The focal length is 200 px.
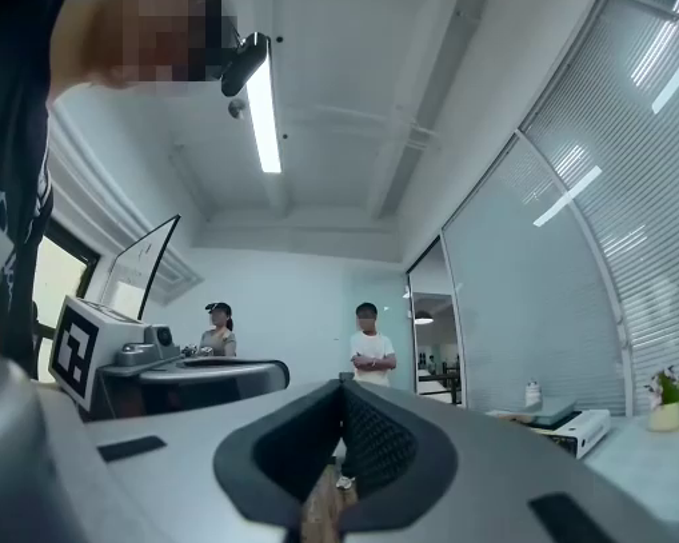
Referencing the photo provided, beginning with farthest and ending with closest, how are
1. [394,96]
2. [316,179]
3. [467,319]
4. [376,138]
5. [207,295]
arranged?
[316,179] → [207,295] → [376,138] → [394,96] → [467,319]

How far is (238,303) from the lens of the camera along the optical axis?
8.277ft

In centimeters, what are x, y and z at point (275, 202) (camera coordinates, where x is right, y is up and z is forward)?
(-96.5, 105.1, 289.8)

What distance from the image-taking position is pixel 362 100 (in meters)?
1.810

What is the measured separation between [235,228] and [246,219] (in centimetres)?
23.9

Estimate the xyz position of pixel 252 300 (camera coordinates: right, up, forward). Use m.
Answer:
(-1.157, -0.386, 2.550)

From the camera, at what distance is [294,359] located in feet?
7.541

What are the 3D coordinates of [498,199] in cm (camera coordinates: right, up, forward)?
(111.1, 51.7, 116.1)

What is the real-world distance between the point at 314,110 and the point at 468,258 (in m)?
2.182

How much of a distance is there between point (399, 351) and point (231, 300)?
2.314 meters

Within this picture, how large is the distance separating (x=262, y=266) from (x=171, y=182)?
1.812 m

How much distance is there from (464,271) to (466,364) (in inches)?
29.84

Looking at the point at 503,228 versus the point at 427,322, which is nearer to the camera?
the point at 503,228

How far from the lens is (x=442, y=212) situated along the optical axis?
190.2cm

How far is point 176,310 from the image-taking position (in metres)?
2.410

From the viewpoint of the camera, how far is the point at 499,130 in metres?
1.058

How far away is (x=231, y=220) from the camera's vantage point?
3164 millimetres

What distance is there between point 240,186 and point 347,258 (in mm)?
1999

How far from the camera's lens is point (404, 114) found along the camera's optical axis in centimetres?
178.2

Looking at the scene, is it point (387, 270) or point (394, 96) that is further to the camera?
point (387, 270)

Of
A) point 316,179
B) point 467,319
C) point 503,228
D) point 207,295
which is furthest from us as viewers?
point 316,179

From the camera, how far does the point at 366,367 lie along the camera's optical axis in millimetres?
1860
